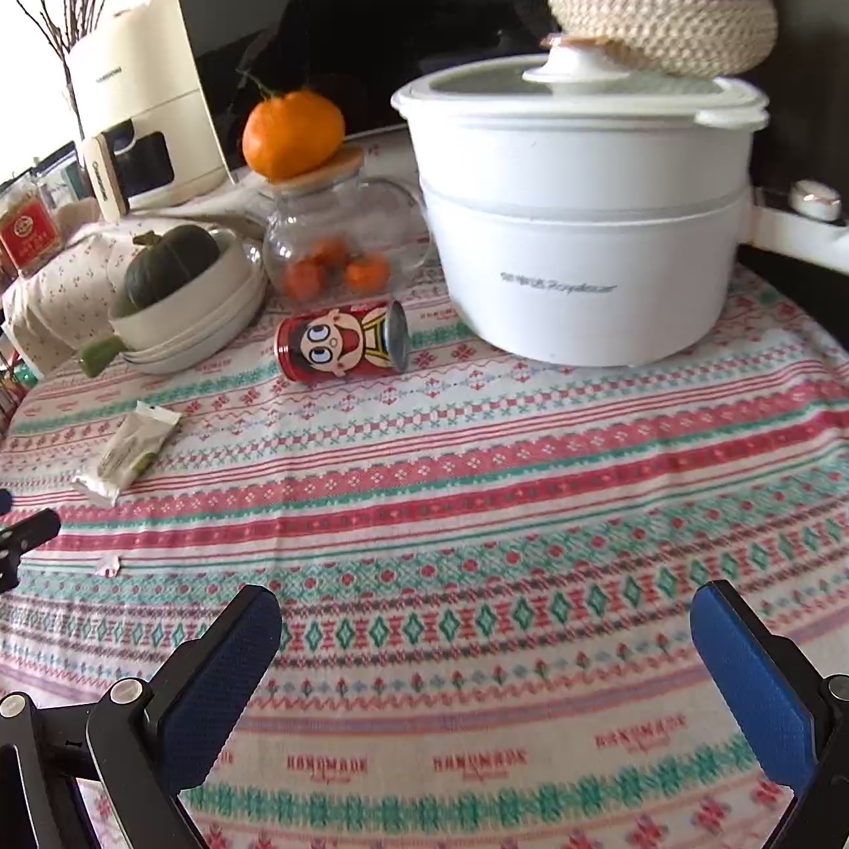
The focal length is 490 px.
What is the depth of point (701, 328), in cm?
30.2
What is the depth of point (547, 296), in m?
0.270
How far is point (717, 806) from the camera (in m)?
0.148
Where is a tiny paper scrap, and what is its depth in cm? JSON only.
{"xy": [108, 565], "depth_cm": 25.4}
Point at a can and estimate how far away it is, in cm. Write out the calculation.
Location: (340, 345)
Edge pixels: (336, 308), (346, 375)
Span in the image = sqrt((346 - 336)**2 + (375 - 308)**2) = 68 px
Real span ~ 4.6 cm
Depth = focal length * real span / span in the image = 490 * 4.6 / 68 = 33.1 cm
